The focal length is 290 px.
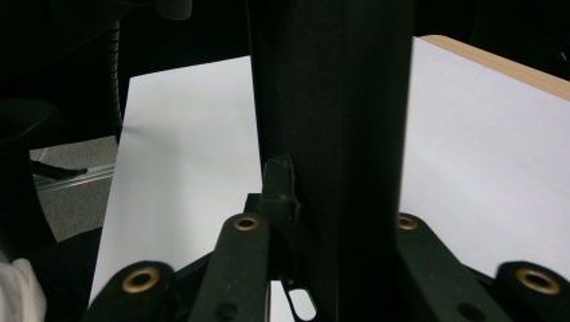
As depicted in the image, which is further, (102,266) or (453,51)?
(453,51)

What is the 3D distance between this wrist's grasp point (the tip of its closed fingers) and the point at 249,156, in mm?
186

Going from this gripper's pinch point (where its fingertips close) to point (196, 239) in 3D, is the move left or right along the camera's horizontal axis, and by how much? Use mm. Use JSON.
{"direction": "left", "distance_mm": 75}

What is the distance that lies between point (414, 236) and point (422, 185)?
19.6 cm

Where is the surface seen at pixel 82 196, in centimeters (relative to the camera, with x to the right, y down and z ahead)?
(-86.0, 15.1, 123.8)

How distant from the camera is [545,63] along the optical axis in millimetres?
1262

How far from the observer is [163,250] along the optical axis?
0.215 metres

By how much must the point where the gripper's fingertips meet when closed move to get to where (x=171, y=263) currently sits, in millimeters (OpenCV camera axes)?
(-89, 64, 94)

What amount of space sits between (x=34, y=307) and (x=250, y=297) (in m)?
0.305

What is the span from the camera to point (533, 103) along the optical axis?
33.3cm

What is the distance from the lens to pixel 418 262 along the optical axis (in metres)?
0.061

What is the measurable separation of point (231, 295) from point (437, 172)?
9.95 inches

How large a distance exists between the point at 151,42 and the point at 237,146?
73.7 cm

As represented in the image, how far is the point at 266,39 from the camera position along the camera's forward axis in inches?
3.85

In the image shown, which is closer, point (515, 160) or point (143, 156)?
point (515, 160)

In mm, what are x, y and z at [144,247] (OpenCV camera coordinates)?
(-105, 65, 218)

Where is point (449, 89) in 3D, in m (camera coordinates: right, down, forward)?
(0.213, -0.093, 0.373)

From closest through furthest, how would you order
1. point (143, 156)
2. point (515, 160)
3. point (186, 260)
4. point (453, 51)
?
point (186, 260), point (515, 160), point (143, 156), point (453, 51)

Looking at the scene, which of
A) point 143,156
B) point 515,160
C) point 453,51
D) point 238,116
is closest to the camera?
point 515,160

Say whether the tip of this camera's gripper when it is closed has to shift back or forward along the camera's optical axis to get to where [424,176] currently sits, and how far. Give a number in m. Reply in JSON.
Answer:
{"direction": "forward", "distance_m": 0.143}

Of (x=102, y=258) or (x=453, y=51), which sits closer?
(x=102, y=258)

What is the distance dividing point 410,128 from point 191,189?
0.233 m

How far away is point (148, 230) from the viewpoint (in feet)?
0.756

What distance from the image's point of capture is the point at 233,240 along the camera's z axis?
0.223 feet

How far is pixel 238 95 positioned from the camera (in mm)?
391

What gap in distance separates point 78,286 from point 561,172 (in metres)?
0.457

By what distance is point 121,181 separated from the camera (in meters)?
0.276
